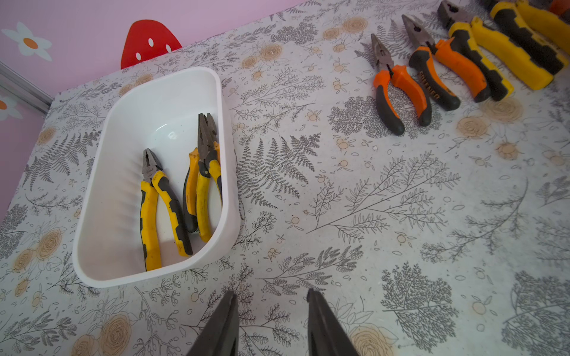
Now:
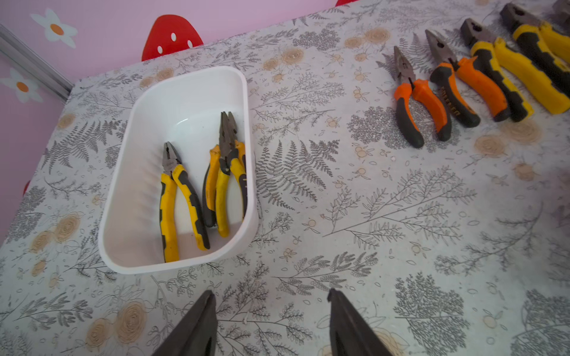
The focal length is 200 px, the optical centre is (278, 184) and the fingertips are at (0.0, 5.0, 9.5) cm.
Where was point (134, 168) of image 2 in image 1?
[112, 177]
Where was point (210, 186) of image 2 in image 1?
[190, 190]
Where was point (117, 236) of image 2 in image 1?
[94, 249]
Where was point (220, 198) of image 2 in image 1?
[201, 201]
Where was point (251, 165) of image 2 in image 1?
[227, 165]
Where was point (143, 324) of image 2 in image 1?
[128, 338]
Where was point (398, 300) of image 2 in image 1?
[385, 293]
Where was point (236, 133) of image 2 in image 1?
[215, 134]
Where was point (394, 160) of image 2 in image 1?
[376, 149]
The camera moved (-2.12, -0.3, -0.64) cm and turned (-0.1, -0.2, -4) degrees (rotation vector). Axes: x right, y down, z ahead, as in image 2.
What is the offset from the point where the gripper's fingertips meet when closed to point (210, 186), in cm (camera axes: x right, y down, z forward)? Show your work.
Match in image 1: (190, 190)
Lens distortion: small
Corrected for the turn = (190, 190) rotated by (0.1, 0.2, 4) degrees = (191, 184)
Disparity in x = 191 - 210 = -19 px
Pixels from centre = 191 - 278 = -87 px
Depth = (focal length · move right - pixels from centre · move ahead) / disparity = (200 · (-2.12) - (-87) · (-0.64)) / (-19) = (-424 - 55.68) / (-19) = -479.68 / (-19) = 25.2 cm
Right of the camera = (x - centre x) · depth / focal length = (210 - 278) · 25.2 / 200 = -8.6 cm
Down from the camera = (y - centre y) · depth / focal length = (186 - 184) · 25.2 / 200 = 0.3 cm
Offset = (right, down, depth) - fingertips = (-8.6, 0.3, 25.2) - (0.0, 5.0, 9.5) = (-8.6, -4.7, 15.7) cm
Between the fingers? no
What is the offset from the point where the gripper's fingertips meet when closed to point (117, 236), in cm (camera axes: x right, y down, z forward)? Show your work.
Match in image 1: (94, 249)
Lens distortion: small
Corrected for the turn = (94, 249) rotated by (0.1, 0.2, 4) degrees = (91, 235)
Disparity in x = 91 - 117 = -26 px
Pixels from centre = 91 - 278 = -187 px
Depth = (focal length · move right - pixels from centre · move ahead) / disparity = (200 · (-2.12) - (-187) · (-0.64)) / (-26) = (-424 - 119.68) / (-26) = -543.68 / (-26) = 20.9 cm
Right of the camera ≈ -16.9 cm
Down from the camera ≈ 5.1 cm
Offset = (right, down, depth) - fingertips = (-16.9, 5.1, 20.9) - (0.0, 5.0, 9.5) = (-16.9, 0.1, 11.4) cm
Between the fingers? no
